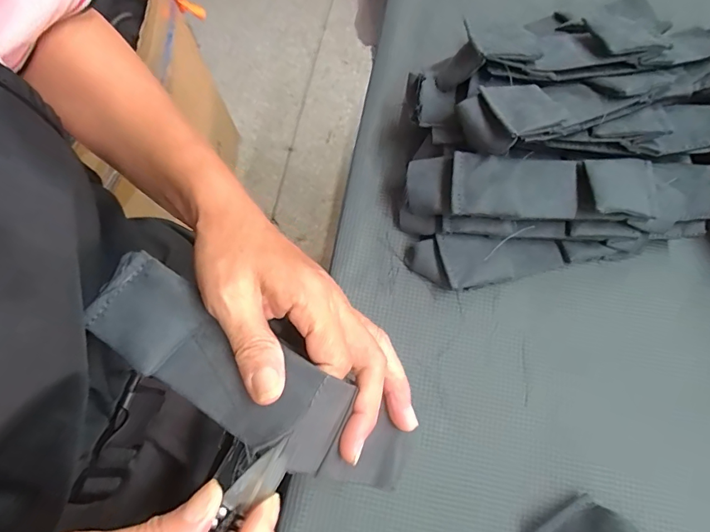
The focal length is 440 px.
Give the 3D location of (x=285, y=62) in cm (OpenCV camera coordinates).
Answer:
(-26.6, -80.1, 176.0)

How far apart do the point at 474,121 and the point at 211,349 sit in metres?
0.220

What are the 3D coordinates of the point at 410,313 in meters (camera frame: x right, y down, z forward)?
(0.043, 0.036, 0.337)

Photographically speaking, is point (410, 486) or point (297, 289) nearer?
point (297, 289)

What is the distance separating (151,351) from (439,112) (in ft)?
0.818

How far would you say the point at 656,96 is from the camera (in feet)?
1.001

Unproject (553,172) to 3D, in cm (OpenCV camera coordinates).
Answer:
(14.6, -6.9, 31.6)

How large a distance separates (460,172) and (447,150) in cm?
3.4

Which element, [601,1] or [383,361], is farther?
[601,1]

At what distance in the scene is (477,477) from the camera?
0.945 ft

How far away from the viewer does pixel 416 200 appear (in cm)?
33.7

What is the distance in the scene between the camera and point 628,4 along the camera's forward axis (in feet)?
1.490

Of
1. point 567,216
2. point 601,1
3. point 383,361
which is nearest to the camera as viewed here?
point 383,361

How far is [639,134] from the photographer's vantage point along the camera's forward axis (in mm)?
300

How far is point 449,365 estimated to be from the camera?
0.318m

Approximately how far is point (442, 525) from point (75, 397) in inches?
8.87

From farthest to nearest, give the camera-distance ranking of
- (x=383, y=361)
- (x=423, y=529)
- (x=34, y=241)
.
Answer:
(x=423, y=529) > (x=383, y=361) > (x=34, y=241)

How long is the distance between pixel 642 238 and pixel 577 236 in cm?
4.9

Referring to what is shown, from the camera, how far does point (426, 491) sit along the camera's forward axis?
0.292 meters

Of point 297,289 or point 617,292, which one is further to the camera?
point 617,292

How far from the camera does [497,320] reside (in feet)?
1.063

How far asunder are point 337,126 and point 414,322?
1.303 m

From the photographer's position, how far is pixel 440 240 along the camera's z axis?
1.096ft
